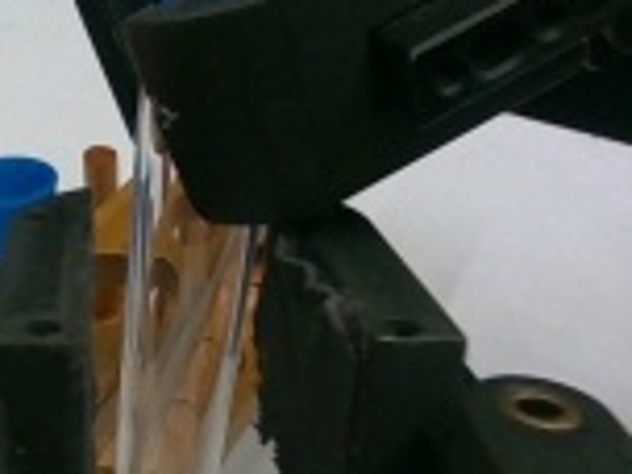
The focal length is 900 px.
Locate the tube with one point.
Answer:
(172, 363)

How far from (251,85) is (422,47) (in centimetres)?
1.5

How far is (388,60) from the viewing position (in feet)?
0.277

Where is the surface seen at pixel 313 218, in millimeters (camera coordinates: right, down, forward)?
(-1, -2, 87)

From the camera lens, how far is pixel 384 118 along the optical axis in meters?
0.089

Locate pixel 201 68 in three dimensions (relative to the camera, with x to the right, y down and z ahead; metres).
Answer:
(-0.010, -0.015, 0.078)

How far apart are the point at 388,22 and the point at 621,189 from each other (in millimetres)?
356

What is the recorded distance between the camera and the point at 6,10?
1.559 feet

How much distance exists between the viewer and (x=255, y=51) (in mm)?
78

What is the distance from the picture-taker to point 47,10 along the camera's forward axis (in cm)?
48.1

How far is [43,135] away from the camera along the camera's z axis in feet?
1.261

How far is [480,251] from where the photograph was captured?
368 mm

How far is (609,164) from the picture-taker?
43.4 centimetres
